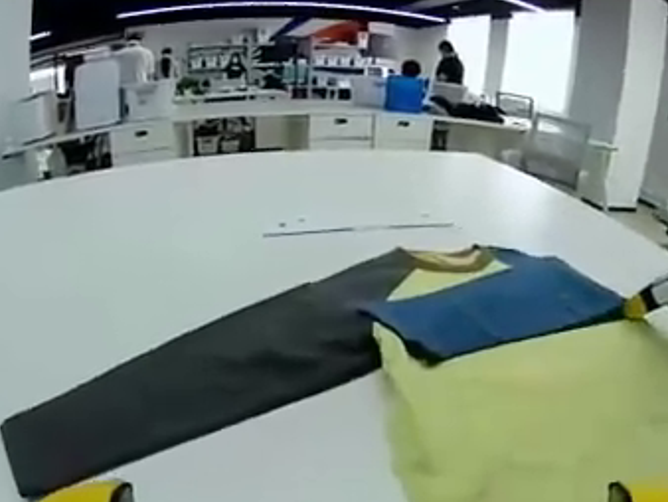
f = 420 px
- Depth reading at the bench @ column 111, row 273?
- About 47 centimetres.
- What's the camera's distance to the point at column 109, row 273?
- About 47 centimetres.
- Is the distance from the camera to the point at column 263, row 26 smaller than the distance from the camera to the point at column 534, row 151? (Y/N)
- N.
- need distance the bench @ column 111, row 273 to the point at column 24, row 149
- About 218 centimetres.
- Distance of the point at column 493, row 129 relative to the point at column 641, row 453?
- About 333 centimetres.
- Tell me how far into the scene the point at column 24, row 149 sits, measured from the camera.
- About 188 centimetres.
- If I'm looking through this camera, how far away is the point at column 663, row 131?
- About 391 centimetres.
- The point at column 641, row 453 or the point at column 493, row 129: which one is nearer the camera?
- The point at column 641, row 453.
